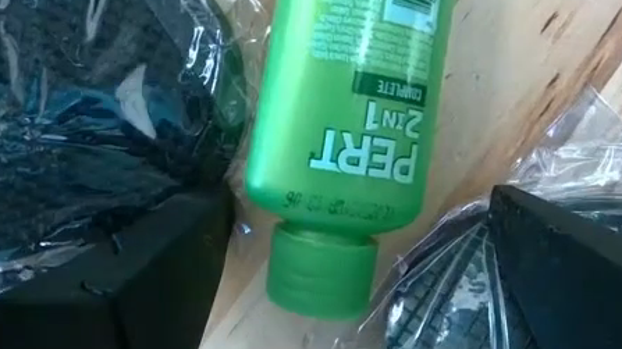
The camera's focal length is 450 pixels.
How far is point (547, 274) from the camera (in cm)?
8.2
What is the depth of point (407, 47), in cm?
7.6
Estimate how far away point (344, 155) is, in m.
0.076
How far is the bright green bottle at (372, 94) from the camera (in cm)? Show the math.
Real size ≈ 3.1 cm
Opposite edges: (263, 77), (436, 105)
Size in pixels = √((436 - 263)² + (105 - 77)²) = 175 px
Distance = focal length × real size / size in pixels = 450 × 3.1 / 175 = 8.0 cm
